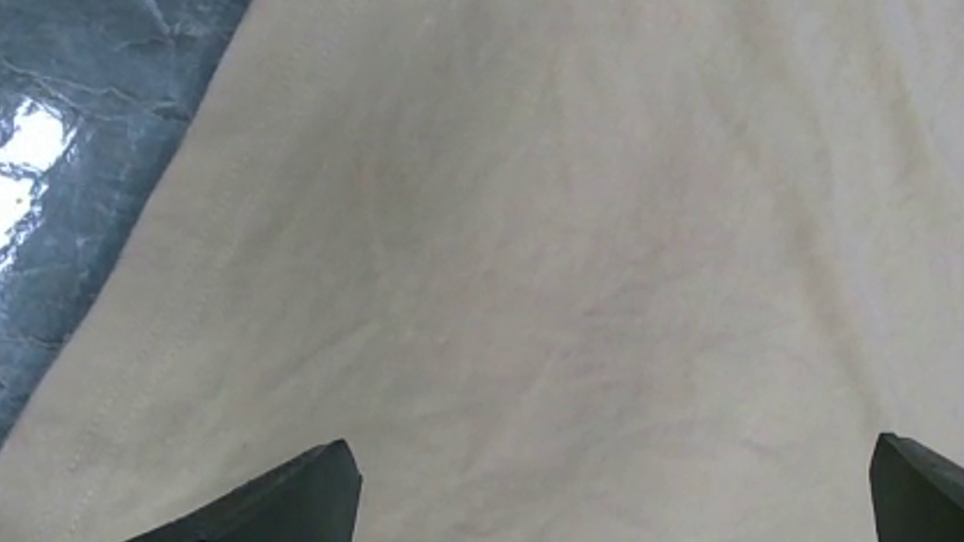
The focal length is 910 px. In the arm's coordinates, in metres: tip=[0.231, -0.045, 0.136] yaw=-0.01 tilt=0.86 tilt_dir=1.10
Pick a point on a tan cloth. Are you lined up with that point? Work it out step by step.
Tan cloth: pixel (656, 149)
Where the gripper would land if it went straight down: (413, 364)
Gap right in the image ≈ 0.078 m
Gap up in the image ≈ 0.063 m
Image right, in the arm's axes = (cos(yaw), sin(yaw)) = (cos(-0.01), sin(-0.01)) = (1.000, -0.010)
Image up, in the arm's axes = (-sin(yaw), cos(yaw)) = (0.010, 1.000)
Move = gap right × image right + gap up × image up = 0.078 × (1.000, -0.010) + 0.063 × (0.010, 1.000) = (0.079, 0.062) m
Target = tip + move = (0.231, -0.045) + (0.079, 0.062) = (0.310, 0.017) m
Length of the move = √(0.079² + 0.062²) = 0.100 m
Lined up (within 0.02 m)? 0.100 ≥ 0.02, so no
